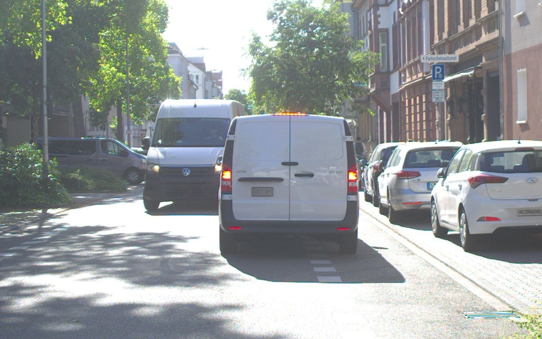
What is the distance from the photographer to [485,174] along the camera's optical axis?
16720mm

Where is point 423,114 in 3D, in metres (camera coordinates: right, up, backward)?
(6.99, 2.48, -57.06)

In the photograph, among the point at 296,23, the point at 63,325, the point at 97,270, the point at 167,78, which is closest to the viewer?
the point at 63,325

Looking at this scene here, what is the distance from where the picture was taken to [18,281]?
1434 centimetres

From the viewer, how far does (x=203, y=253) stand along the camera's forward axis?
1708 cm

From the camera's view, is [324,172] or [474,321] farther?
[324,172]

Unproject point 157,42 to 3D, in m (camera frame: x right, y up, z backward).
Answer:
(-5.47, 6.07, -59.90)

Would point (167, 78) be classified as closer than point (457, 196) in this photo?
No

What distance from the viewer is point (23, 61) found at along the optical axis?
41394 millimetres

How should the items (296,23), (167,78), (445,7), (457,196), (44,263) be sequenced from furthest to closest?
(167,78), (296,23), (445,7), (457,196), (44,263)

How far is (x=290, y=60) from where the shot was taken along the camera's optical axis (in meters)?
54.1

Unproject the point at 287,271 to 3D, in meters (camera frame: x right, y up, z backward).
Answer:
(0.20, -1.21, -14.81)

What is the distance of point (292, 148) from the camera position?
16.1 meters

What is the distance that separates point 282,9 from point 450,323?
45898 millimetres

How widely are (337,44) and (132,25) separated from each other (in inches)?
365

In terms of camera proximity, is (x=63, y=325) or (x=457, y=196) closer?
(x=63, y=325)

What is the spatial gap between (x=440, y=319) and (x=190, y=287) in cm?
332

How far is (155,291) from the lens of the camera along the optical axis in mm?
12975

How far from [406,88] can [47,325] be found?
53.7m

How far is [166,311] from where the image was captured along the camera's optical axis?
11469mm

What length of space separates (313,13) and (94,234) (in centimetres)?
3373

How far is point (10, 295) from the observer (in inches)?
508

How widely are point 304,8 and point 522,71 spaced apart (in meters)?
20.9
